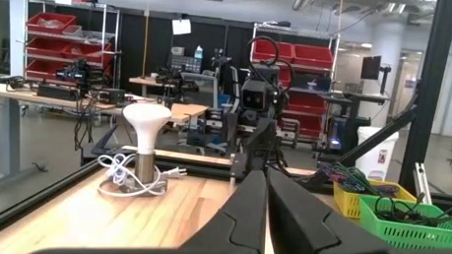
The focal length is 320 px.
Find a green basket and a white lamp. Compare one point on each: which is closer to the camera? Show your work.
Green basket: pixel (408, 236), depth ≈ 52.1 cm
White lamp: pixel (148, 115), depth ≈ 61.5 cm
Compare the depths: 52.1 < 61.5
Closer: green basket
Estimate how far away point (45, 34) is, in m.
4.514
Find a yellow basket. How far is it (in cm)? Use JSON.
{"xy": [347, 199], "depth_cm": 63.8}
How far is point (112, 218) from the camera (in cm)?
53.2
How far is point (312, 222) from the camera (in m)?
0.070
